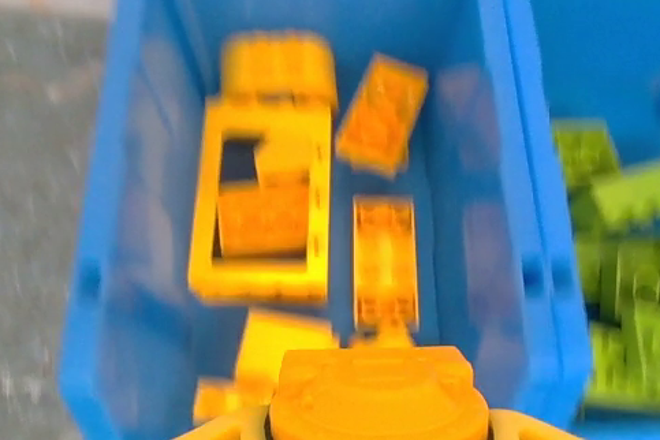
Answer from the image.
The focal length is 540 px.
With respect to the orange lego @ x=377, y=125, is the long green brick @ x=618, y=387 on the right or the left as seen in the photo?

Right

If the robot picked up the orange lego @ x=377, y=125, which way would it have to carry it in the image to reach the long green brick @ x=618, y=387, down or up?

Down

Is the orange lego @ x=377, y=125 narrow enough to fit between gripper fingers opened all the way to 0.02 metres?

No

